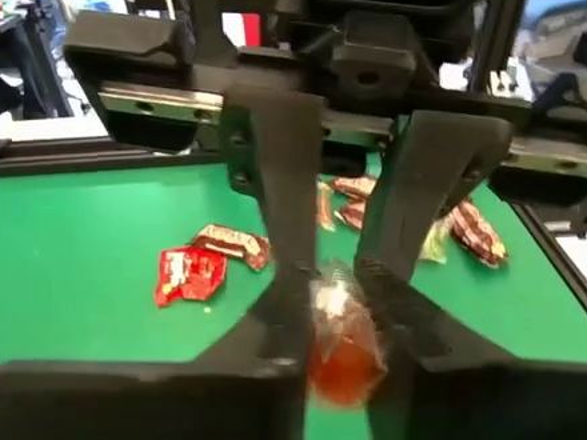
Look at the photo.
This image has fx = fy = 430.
The actual distance between the red candy wrapper @ (192, 267) and the brown candy bar @ (243, 246) is close to 2.2in.
The range from the camera to the red candy wrapper @ (192, 267) is 17.4in.
Measured across, the red candy wrapper @ (192, 267) comes to 2.6in.
